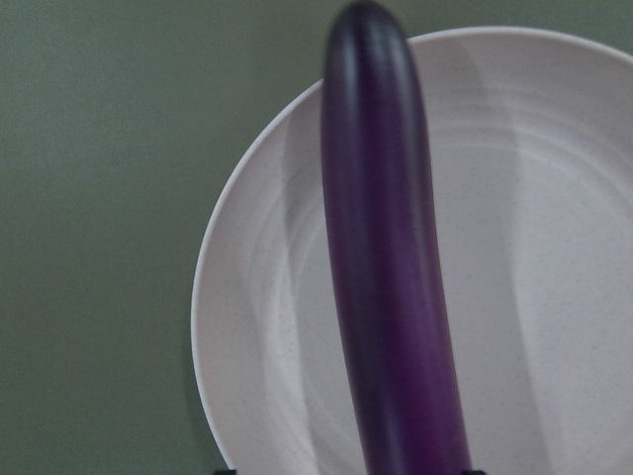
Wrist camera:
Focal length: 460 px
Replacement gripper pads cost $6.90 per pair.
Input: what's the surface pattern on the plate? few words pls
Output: fine speckles with faint concentric rings
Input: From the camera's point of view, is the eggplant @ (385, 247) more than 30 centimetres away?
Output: Nope.
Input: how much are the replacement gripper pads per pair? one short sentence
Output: The replacement gripper pads cost $6.90 per pair.
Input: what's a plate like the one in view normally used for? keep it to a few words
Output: serving or holding food
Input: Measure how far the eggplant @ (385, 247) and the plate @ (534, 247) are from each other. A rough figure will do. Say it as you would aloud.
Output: Eight centimetres.
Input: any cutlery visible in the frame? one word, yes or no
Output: No
